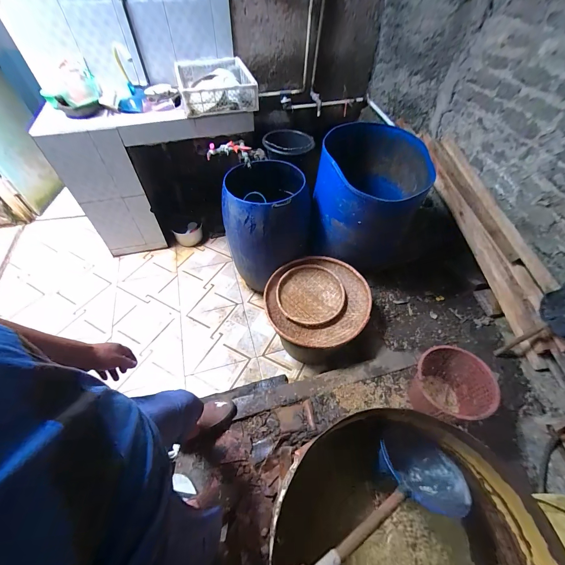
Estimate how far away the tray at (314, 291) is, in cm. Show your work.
Opposite edges: (275, 295), (346, 295)
True size ≈ 39.1 cm
Apparent size = 346 − 275 = 71 px
Focal length ≈ 270 px
Distance from the camera = focal length × true size ÷ apparent size = 270 × 39.1 ÷ 71 = 148.7 cm
